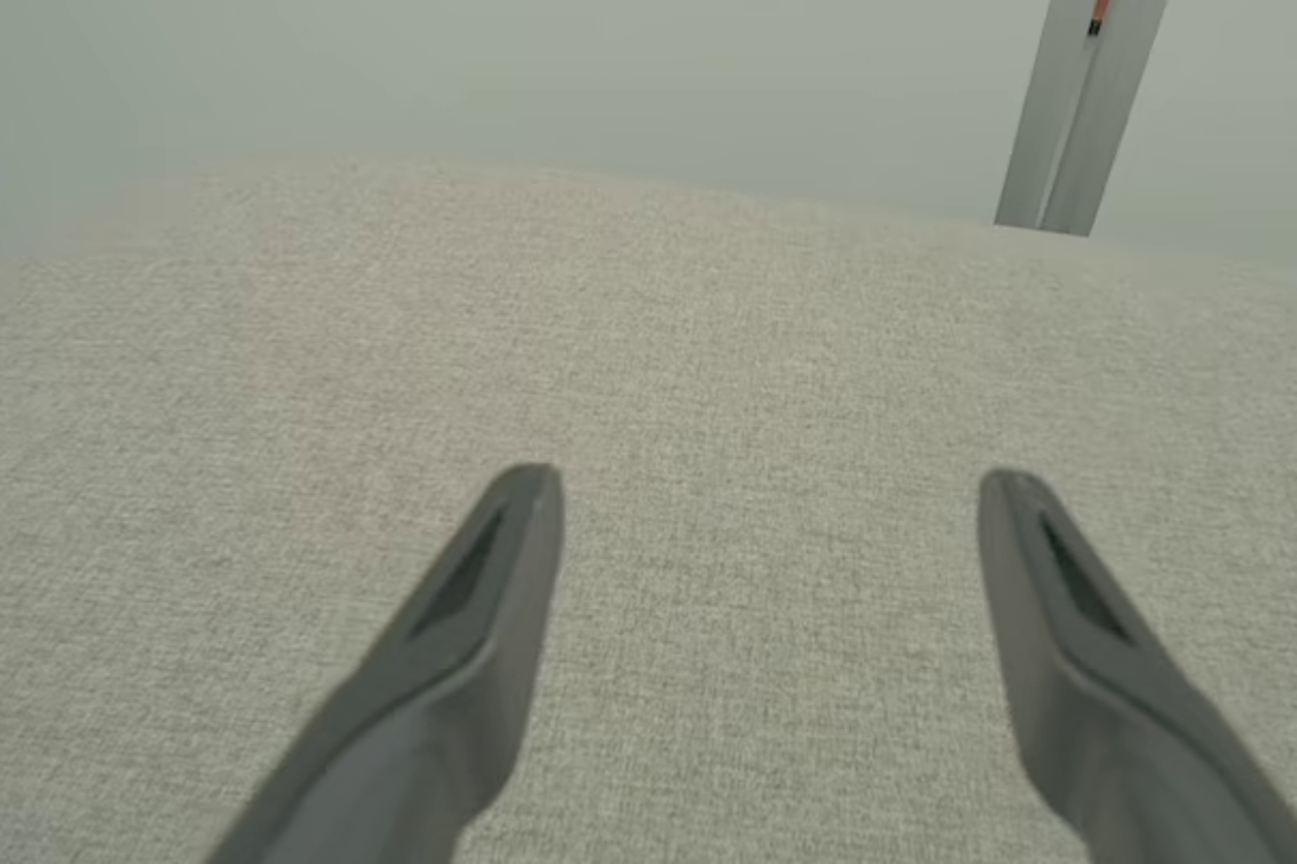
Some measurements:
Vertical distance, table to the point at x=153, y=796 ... 0 mm.
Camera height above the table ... 189 mm.
